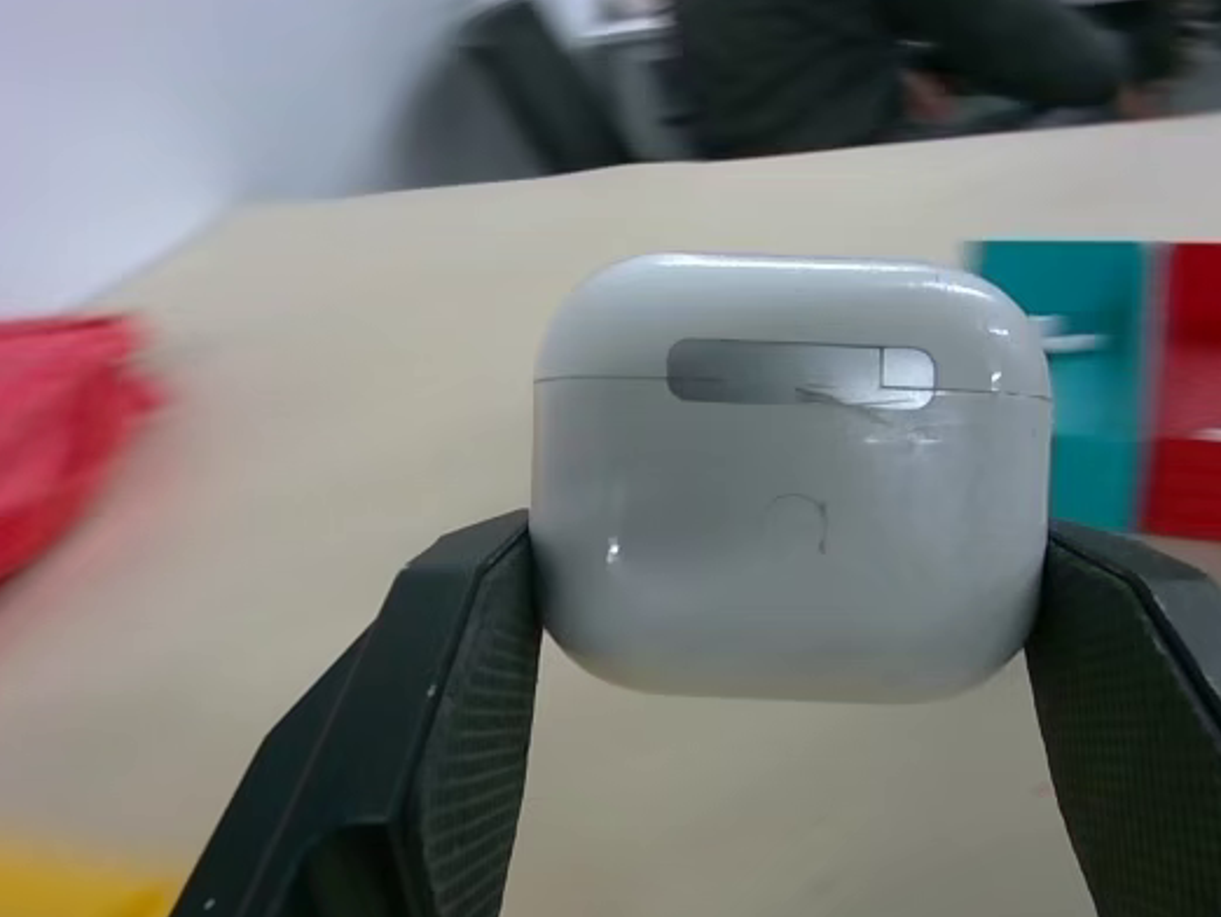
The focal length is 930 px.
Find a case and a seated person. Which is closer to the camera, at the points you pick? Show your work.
Case: at (791, 466), depth: about 8.8 cm
Seated person: at (885, 15), depth: about 91.7 cm
Compare the depths: 8.8 < 91.7
Answer: case
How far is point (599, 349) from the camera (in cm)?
8.9
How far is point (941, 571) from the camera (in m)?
0.088
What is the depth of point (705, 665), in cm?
9.1
